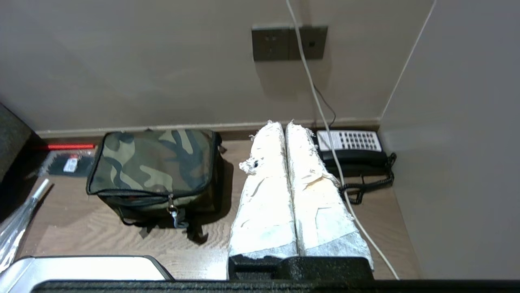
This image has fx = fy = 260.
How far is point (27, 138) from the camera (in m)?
0.83
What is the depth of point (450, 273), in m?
0.55
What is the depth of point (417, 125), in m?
0.65
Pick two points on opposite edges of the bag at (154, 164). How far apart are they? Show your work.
Physical span: about 27.3 cm
Edges: (153, 224), (156, 130)
Apparent span = sqrt((156 - 153)^2 + (224 - 130)^2) = 94 px
